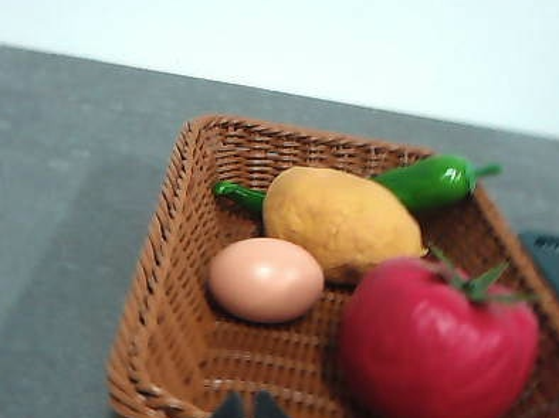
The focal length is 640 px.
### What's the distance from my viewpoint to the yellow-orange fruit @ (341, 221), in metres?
0.345

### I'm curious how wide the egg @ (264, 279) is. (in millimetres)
60

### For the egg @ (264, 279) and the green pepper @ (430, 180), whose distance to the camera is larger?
green pepper

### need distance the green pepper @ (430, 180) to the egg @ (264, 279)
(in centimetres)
14.7

